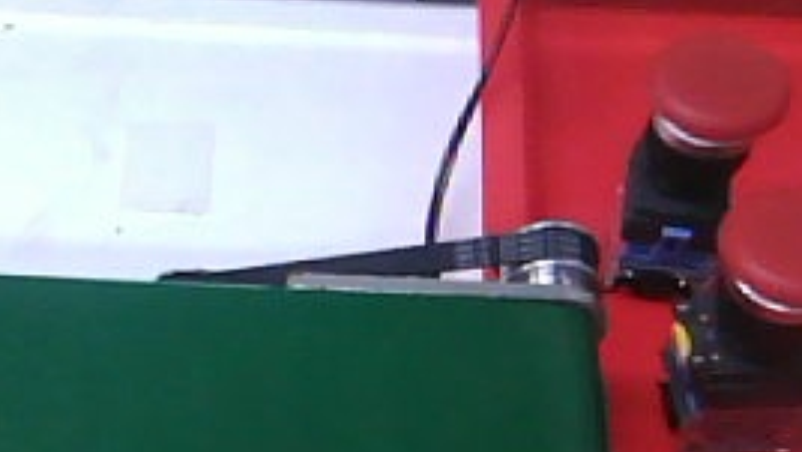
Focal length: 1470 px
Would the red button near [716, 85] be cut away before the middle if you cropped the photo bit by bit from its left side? No.
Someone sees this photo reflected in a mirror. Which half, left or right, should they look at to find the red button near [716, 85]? Left.
